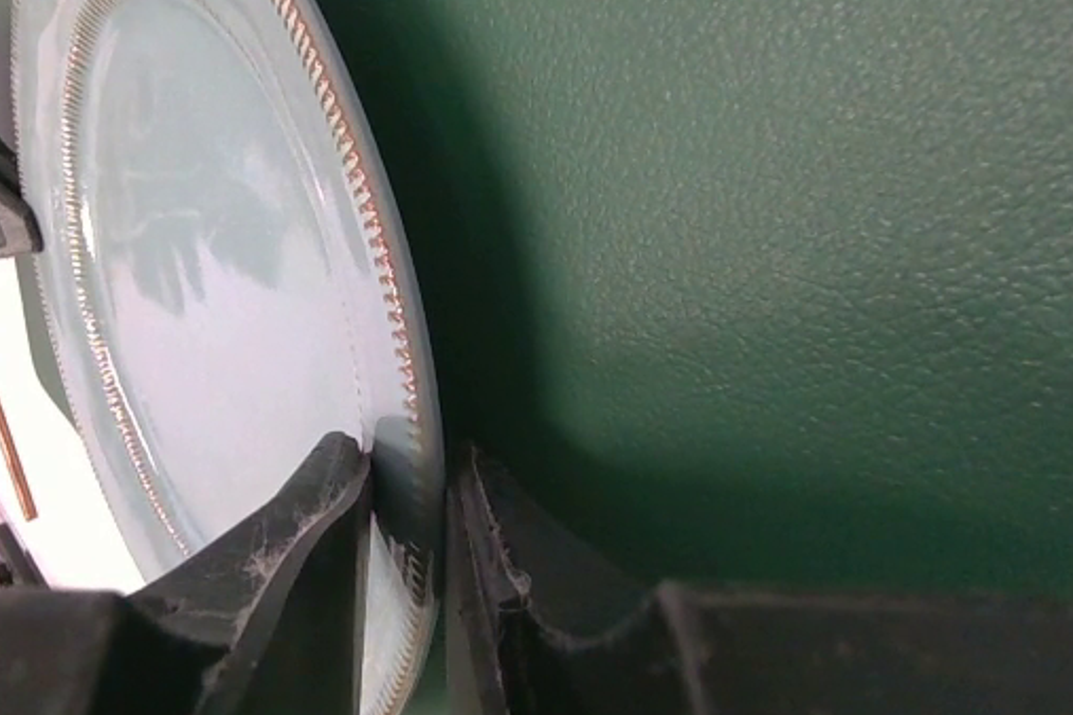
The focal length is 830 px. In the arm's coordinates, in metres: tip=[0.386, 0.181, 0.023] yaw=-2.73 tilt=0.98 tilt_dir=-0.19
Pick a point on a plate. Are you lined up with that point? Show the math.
Plate: pixel (225, 269)
Going straight down, the gripper lands at: (450, 435)
Error right in the image ≈ -0.072 m
Error up in the image ≈ 0.017 m
Image right, in the arm's axes = (cos(yaw), sin(yaw)) = (cos(-2.73), sin(-2.73)) = (-0.916, -0.400)
Image up, in the arm's axes = (-sin(yaw), cos(yaw)) = (0.400, -0.916)
Move = error right * image right + error up * image up = -0.072 * (-0.916, -0.400) + 0.017 * (0.400, -0.916) = (0.073, 0.013) m
Goal = tip + move = (0.386, 0.181) + (0.073, 0.013) = (0.459, 0.194) m
Distance to move = sqrt(0.073^2 + 0.013^2) = 0.074 m
Lined up (within 0.02 m)? 0.074 >= 0.02, so no
